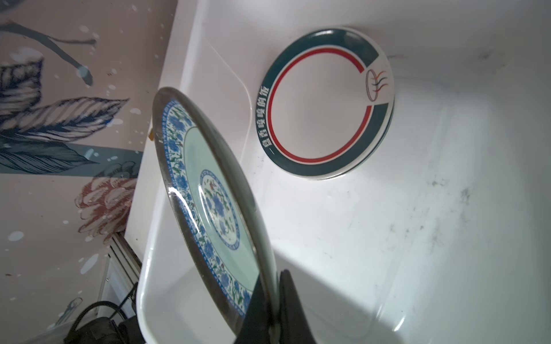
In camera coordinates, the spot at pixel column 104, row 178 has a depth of 57.1 centimetres.
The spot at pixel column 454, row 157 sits 19.9 centimetres from the camera.
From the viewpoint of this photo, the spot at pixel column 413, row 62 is 22.0 centimetres away.
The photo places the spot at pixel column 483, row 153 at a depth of 18.8 centimetres.
